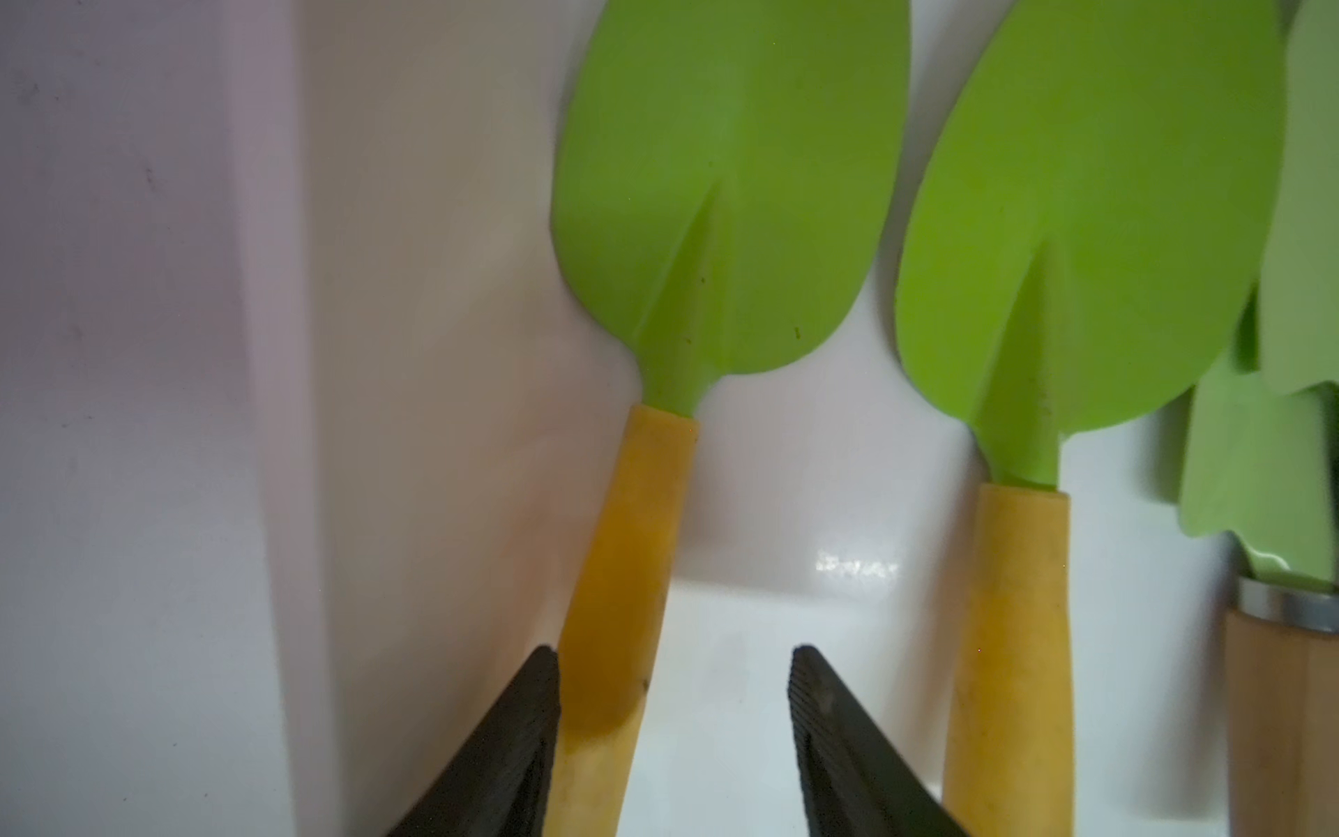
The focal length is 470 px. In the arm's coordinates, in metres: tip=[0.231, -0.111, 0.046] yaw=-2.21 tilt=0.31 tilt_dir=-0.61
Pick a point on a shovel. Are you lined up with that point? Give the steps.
Shovel: at (724, 181)
Spot straight below the gripper: (671, 641)
Error right in the image ≈ 0.011 m
Error up in the image ≈ 0.094 m
Image right, in the arm's axes = (cos(yaw), sin(yaw)) = (cos(-2.21), sin(-2.21)) = (-0.597, -0.803)
Image up, in the arm's axes = (-sin(yaw), cos(yaw)) = (0.803, -0.597)
Move = error right × image right + error up × image up = 0.011 × (-0.597, -0.803) + 0.094 × (0.803, -0.597) = (0.069, -0.065) m
Target = tip + move = (0.231, -0.111) + (0.069, -0.065) = (0.300, -0.176) m
Distance to move = √(0.069² + (-0.065)²) = 0.095 m
Lined up (within 0.02 m)? 0.095 ≥ 0.02, so no
